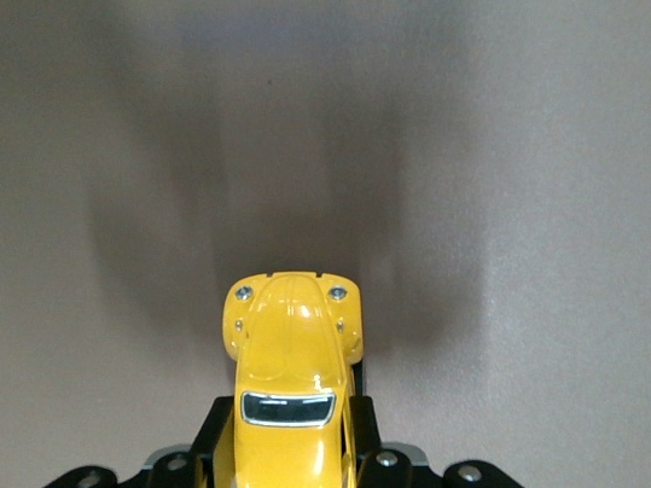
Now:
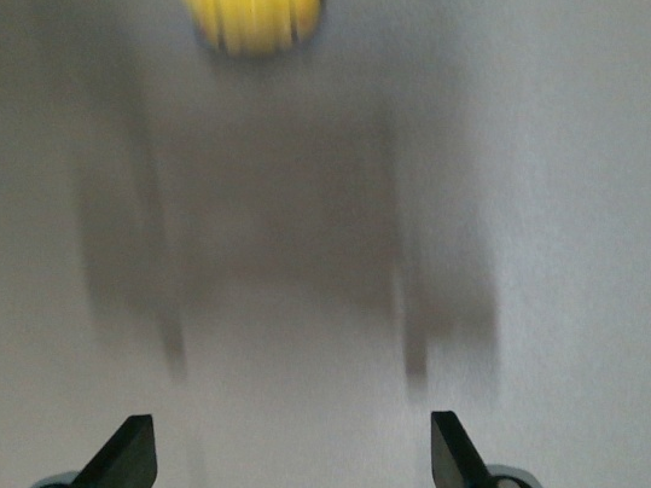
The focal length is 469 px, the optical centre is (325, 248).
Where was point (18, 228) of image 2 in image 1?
[41, 296]
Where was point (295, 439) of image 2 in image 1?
out of view
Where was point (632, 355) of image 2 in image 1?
out of view
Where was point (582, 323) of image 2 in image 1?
[605, 418]
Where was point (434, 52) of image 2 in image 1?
[469, 148]
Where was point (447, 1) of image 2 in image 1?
[485, 98]
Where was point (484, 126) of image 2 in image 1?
[517, 223]
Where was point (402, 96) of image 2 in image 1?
[435, 189]
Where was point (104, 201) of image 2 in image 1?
[129, 274]
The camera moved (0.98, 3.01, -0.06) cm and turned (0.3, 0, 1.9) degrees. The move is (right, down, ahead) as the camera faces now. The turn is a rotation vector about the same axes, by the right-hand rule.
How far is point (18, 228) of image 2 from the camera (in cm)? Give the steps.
Same point in image 1: (41, 296)
Lens distortion: small
Corrected for the turn = (41, 296) rotated by (-0.3, 0, -1.9) degrees = (43, 308)
Disparity in y = 308 − 228 = 80 px
Pixels from centre = 308 − 248 = 60 px
Depth = (focal length × move down − pixels from centre × move ahead) ÷ disparity = (469 × 3.01 − 60 × (-0.06)) ÷ 80 = (1411.69 − (-3.6)) ÷ 80 = 1415.29 ÷ 80 = 17.7 cm
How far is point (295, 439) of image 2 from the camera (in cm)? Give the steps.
Same point in image 1: out of view, so can't triangulate
Depth by eye ≈ 17.8 cm
